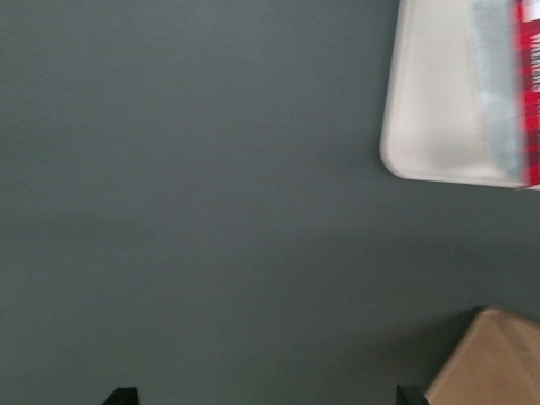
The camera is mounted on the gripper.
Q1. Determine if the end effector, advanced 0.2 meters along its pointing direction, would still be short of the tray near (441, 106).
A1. yes

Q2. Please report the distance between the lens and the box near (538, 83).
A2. 0.287 meters

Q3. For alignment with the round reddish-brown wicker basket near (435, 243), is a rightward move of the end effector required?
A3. The camera can't see the round reddish-brown wicker basket from here.

